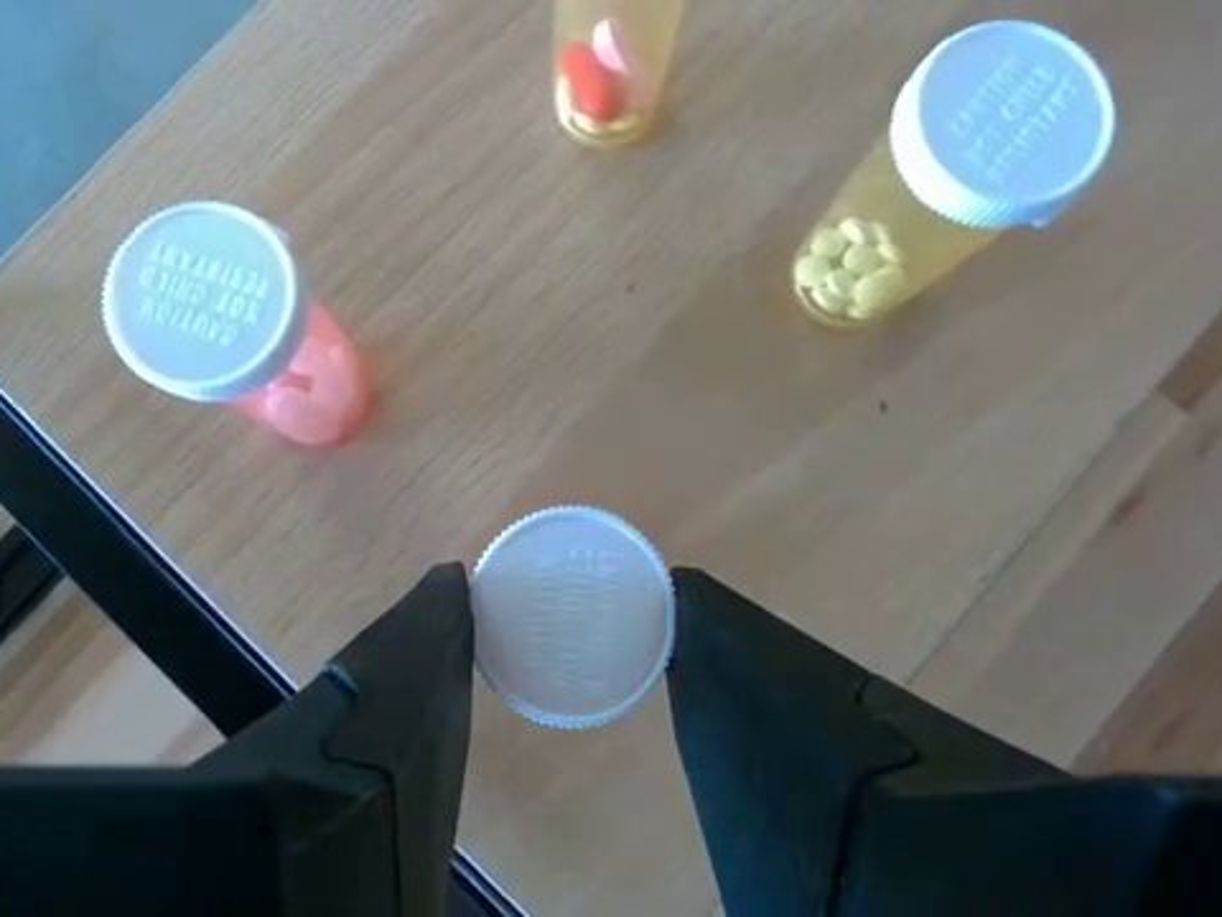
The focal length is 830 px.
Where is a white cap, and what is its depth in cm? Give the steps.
Pixel: (1001, 113)
Opposite edges: (931, 54), (1075, 198)
Apparent size = sqrt((1075 - 931)**2 + (198 - 54)**2) = 204 px
Real size ~ 2.6 cm
Distance = focal length * real size / apparent size = 830 * 2.6 / 204 = 10.6 cm
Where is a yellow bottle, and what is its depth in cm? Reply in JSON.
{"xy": [986, 161], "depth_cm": 10.5}
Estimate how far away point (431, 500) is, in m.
0.165
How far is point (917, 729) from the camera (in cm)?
6.5
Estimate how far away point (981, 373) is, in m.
0.163
